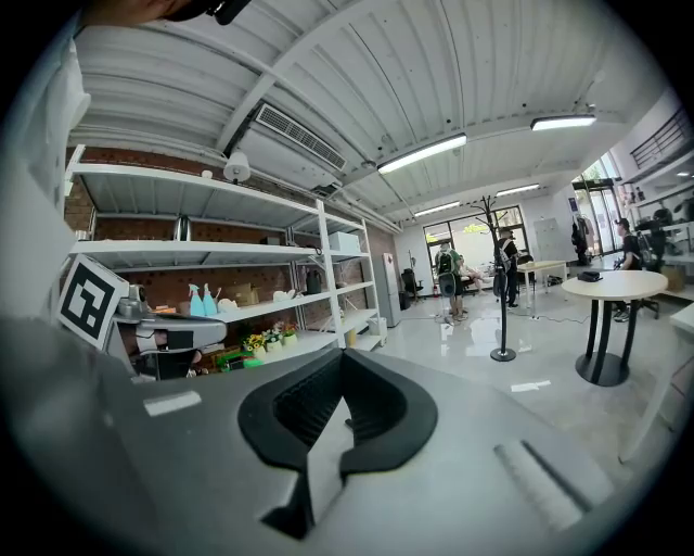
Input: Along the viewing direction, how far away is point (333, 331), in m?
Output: around 1.655 m
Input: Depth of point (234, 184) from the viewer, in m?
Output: around 0.983 m
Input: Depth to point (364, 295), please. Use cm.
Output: around 336.2 cm
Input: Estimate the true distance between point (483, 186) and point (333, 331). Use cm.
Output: around 412.3 cm
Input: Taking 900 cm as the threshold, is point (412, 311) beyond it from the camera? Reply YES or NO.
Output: NO
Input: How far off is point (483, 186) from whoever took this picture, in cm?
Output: around 266.7 cm
